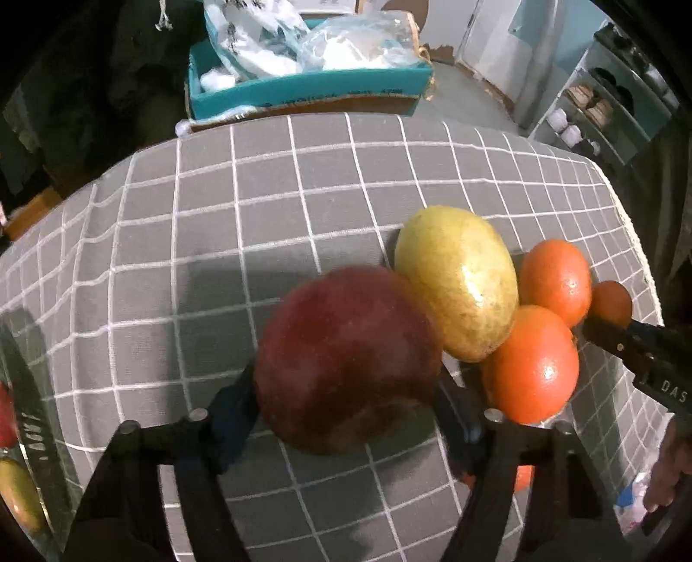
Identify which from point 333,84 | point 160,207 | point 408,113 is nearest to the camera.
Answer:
point 160,207

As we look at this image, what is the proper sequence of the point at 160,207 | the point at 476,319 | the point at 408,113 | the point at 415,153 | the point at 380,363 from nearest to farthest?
the point at 380,363, the point at 476,319, the point at 160,207, the point at 415,153, the point at 408,113

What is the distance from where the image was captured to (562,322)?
0.11 metres

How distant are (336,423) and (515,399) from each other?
0.295ft

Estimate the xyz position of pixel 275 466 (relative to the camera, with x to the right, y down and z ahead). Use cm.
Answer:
(-3.4, 8.5, 10.6)

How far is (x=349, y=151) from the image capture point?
0.536 feet

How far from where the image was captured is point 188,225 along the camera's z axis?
134mm

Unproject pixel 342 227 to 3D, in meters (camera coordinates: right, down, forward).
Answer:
(-0.001, -0.039, 0.155)

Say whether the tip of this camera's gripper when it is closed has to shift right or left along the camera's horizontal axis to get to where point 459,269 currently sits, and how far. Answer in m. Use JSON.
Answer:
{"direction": "right", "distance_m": 0.044}

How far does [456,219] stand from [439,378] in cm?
6.6

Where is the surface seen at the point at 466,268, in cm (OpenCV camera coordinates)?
(4.6, -0.9, 9.4)

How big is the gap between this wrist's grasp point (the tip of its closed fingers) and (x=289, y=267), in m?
0.06

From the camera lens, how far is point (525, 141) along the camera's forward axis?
199mm

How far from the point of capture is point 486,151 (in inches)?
7.29

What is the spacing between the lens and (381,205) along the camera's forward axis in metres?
0.16

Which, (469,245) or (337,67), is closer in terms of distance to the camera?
(469,245)

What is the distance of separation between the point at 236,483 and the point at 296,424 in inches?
2.74

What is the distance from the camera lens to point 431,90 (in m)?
0.33

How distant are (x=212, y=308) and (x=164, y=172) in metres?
0.10

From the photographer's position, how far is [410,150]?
0.17 metres

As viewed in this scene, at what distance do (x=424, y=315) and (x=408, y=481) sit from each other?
3.93 inches

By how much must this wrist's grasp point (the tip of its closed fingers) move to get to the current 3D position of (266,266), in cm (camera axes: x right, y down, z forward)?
(-4.2, -4.8, 0.9)

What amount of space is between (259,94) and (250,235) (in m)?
0.23

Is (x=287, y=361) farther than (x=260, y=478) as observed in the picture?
No

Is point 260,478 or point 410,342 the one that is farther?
point 260,478

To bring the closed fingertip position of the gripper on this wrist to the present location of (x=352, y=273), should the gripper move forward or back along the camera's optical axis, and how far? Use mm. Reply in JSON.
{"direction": "back", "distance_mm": 42}

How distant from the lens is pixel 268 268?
0.14m
